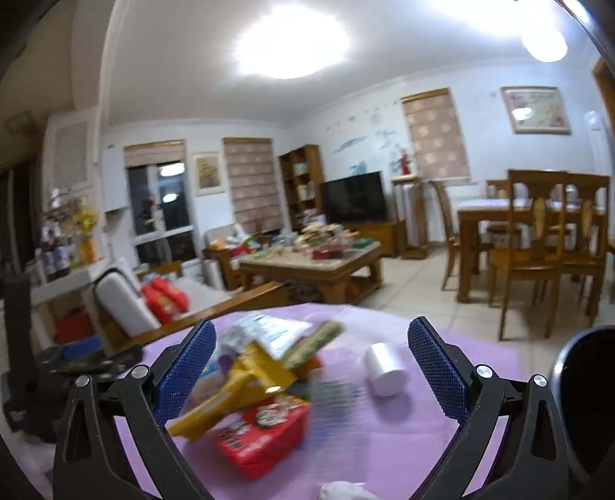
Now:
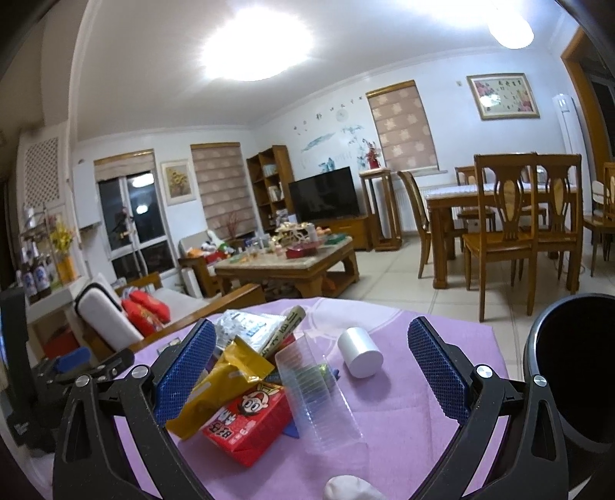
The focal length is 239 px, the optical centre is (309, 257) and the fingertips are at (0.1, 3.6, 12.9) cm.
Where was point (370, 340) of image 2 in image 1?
[397, 359]
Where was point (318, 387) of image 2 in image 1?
[337, 402]
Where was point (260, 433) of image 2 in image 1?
[274, 447]
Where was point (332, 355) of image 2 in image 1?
[354, 370]
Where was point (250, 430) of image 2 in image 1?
[264, 444]
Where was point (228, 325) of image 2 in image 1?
[250, 327]
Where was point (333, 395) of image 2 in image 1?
[352, 412]
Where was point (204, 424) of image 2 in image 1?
[211, 428]
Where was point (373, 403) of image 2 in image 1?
[393, 424]
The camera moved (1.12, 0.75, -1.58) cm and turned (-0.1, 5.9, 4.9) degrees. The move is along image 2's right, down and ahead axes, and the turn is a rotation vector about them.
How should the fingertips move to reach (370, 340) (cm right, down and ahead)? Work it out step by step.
In image 1: (397, 359)
Lens distortion: too large to triangulate
Depth ~ 25.8 cm
Right of the camera ~ 7.1 cm
Down from the camera ~ 9.6 cm
From the fingertips = (right, down, depth) - fingertips = (7.1, 9.6, 25.8) - (0.1, 3.6, 12.9) = (7.0, 6.0, 12.9) cm
Between the fingers? no
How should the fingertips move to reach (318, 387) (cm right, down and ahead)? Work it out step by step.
In image 1: (337, 402)
Lens distortion: too large to triangulate
Depth ~ 19.1 cm
Right of the camera ~ 0.8 cm
Down from the camera ~ 11.5 cm
From the fingertips = (right, down, depth) - fingertips = (0.8, 11.5, 19.1) - (0.1, 3.6, 12.9) = (0.7, 7.9, 6.2) cm
Between the fingers? no
